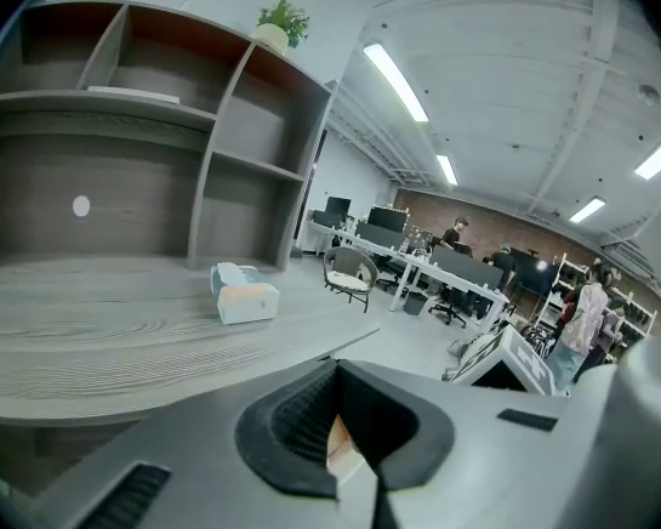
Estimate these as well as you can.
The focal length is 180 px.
Q: How far is the surface at (x=405, y=140) from me, looking through this camera?
[A] 5.09 m
[B] 2.93 m
A: [B]
Q: In this image, which is closer: the surface at (x=308, y=249) or the surface at (x=263, y=365)?
[A] the surface at (x=308, y=249)
[B] the surface at (x=263, y=365)
A: [B]
Q: Give me the direct distance from the surface at (x=263, y=365) to the surface at (x=308, y=249).
[A] 3.71 m
[B] 1.92 m
[C] 0.99 m
A: [A]
Q: farther from camera: the surface at (x=277, y=262) or the surface at (x=455, y=177)?
[A] the surface at (x=455, y=177)
[B] the surface at (x=277, y=262)
A: [A]
Q: depth of the surface at (x=303, y=237)
[A] 0.44 m
[B] 0.90 m
[C] 3.70 m
[D] 1.82 m
A: [C]
Q: From the surface at (x=405, y=140), how far is the surface at (x=277, y=262)?
[A] 3.68 m
[B] 14.45 m
[C] 28.65 m
[D] 7.29 m
A: [A]
